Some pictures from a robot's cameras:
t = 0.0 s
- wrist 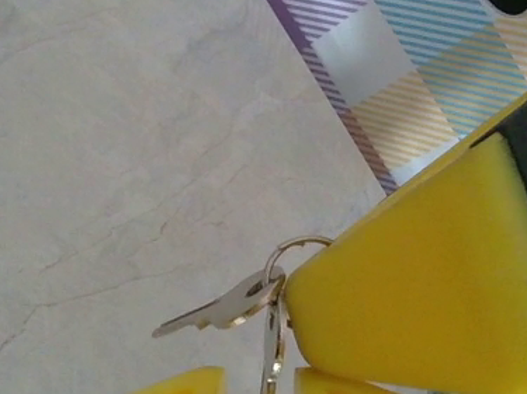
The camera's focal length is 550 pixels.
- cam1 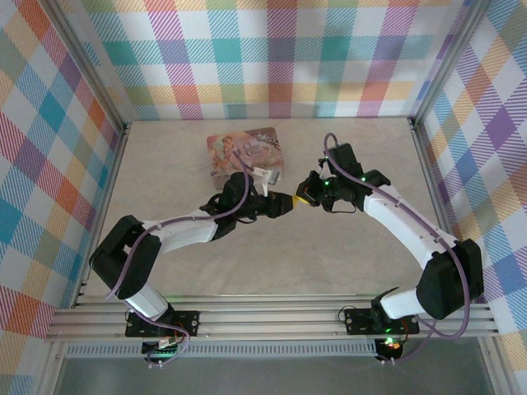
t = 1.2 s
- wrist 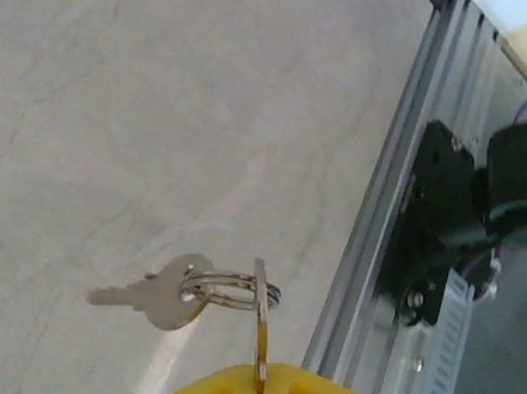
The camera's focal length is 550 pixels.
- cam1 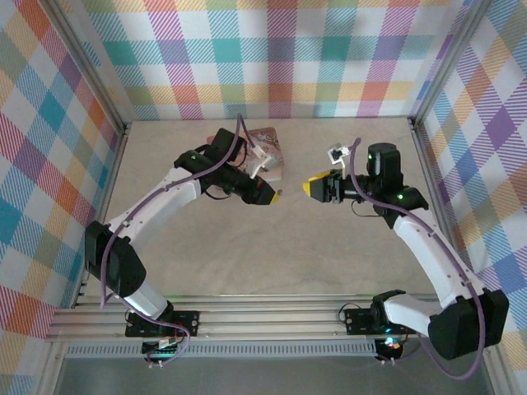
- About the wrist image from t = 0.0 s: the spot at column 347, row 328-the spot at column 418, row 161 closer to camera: the spot at column 347, row 328
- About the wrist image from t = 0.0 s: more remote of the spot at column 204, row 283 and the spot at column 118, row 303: the spot at column 204, row 283
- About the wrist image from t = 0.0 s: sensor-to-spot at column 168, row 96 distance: 38 cm
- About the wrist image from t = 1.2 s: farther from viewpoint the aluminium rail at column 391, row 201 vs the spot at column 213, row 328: the aluminium rail at column 391, row 201
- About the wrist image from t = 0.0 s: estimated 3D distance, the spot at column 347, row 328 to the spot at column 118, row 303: 22 cm
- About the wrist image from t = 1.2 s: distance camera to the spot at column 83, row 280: 31 cm
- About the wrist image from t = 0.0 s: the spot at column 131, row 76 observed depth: 36 cm
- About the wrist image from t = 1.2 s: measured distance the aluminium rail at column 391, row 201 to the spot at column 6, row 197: 31 cm
